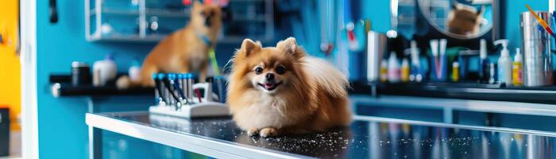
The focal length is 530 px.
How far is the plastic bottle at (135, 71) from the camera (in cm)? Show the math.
Edge pixels: (136, 59), (132, 79)
Actual size ≈ 13.2 cm
Size in the image = √((136 − 132)² + (79 − 59)²) = 20 px
Depth = focal length × actual size ÷ size in the image = 530 × 13.2 ÷ 20 = 349.8 cm
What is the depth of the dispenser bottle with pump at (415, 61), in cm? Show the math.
Edge pixels: (415, 41), (416, 81)
Actual size ≈ 21.4 cm
Size in the image = √((416 − 415)² + (81 − 41)²) = 40 px
Depth = focal length × actual size ÷ size in the image = 530 × 21.4 ÷ 40 = 283.6 cm
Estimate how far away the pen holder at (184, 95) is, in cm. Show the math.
Edge pixels: (148, 109), (228, 109)
Actual size ≈ 28.8 cm
Size in the image = 228 − 148 = 80 px
Depth = focal length × actual size ÷ size in the image = 530 × 28.8 ÷ 80 = 190.8 cm
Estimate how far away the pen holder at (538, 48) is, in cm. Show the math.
Edge pixels: (535, 11), (537, 86)
Actual size ≈ 29.0 cm
Size in the image = √((537 − 535)² + (86 − 11)²) = 75 px
Depth = focal length × actual size ÷ size in the image = 530 × 29.0 ÷ 75 = 204.9 cm
